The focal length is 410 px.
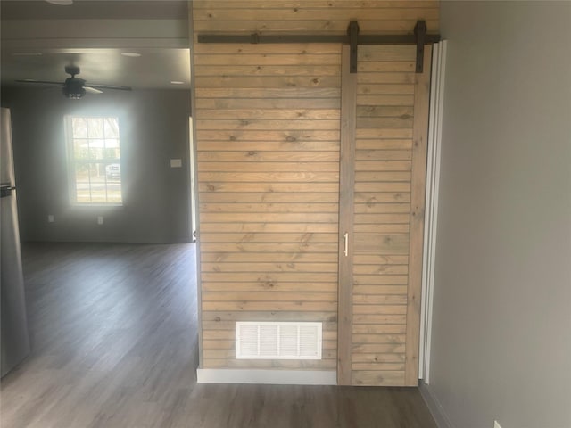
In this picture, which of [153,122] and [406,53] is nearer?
[406,53]

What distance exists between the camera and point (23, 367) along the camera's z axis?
9.20 feet

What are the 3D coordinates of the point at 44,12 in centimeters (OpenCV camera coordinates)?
(-167, -140, 282)

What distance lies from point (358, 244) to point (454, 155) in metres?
0.76

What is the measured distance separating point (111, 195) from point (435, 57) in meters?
5.90

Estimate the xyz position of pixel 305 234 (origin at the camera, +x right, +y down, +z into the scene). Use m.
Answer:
(0.12, 0.13, 2.50)

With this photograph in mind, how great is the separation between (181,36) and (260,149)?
1.18 metres

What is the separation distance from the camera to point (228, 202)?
249 cm

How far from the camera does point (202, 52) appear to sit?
7.78ft

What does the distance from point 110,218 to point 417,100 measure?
5.81 m

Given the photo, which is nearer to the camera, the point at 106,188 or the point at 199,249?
the point at 199,249

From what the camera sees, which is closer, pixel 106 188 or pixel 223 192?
pixel 223 192

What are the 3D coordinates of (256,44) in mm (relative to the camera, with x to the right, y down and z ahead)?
(-168, -983, 2354)

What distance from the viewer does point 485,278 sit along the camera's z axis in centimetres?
171

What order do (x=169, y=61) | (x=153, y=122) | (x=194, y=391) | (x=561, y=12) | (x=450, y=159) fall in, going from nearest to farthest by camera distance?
(x=561, y=12) → (x=450, y=159) → (x=194, y=391) → (x=169, y=61) → (x=153, y=122)

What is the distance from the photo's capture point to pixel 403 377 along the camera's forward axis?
101 inches

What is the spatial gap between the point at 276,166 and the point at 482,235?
1206 mm

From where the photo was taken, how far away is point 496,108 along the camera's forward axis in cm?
161

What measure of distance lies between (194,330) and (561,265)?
9.35 ft

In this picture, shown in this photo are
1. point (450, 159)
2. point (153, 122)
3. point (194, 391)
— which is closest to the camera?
point (450, 159)

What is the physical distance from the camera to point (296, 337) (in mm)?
2584

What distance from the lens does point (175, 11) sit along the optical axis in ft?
9.09

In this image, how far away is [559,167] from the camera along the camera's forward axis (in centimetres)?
121
